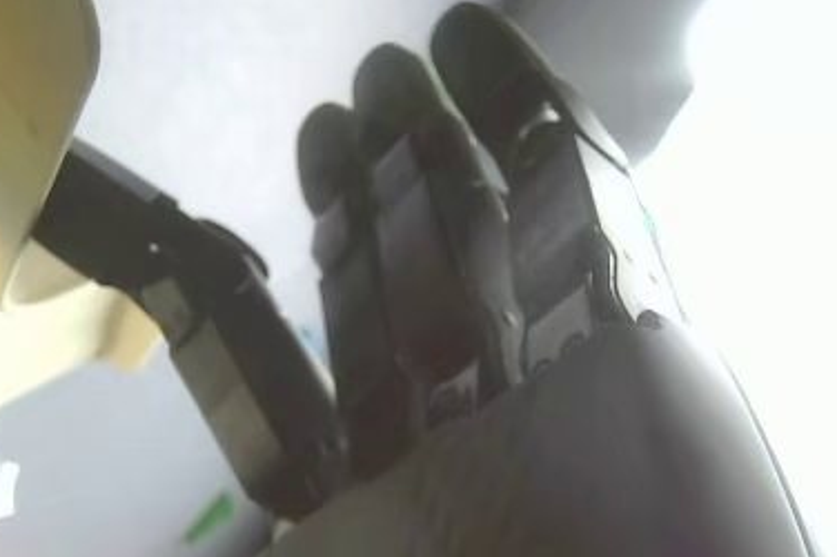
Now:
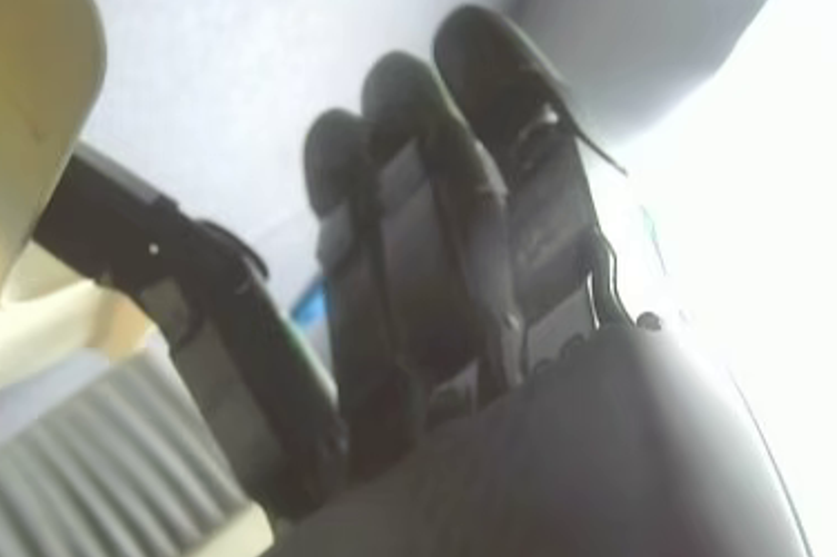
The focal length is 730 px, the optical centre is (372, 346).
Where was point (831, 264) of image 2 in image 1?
[767, 324]
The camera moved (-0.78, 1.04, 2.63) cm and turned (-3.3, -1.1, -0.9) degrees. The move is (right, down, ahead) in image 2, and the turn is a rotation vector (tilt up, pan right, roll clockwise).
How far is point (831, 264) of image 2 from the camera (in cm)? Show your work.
In image 1: (767, 324)
Lens distortion: small
With the camera's turn undone = (767, 324) rotated by (3.3, 1.1, 0.9) degrees = (787, 288)
Parallax in x = 787 - 831 = -44 px
Pixels from centre = 787 - 372 = 415 px
Depth = (focal length · move right - pixels from centre · move ahead) / parallax = (730 · (-0.78) - 415 · 2.63) / (-44) = (-569.4 - 1091.45) / (-44) = -1660.85 / (-44) = 37.7 cm
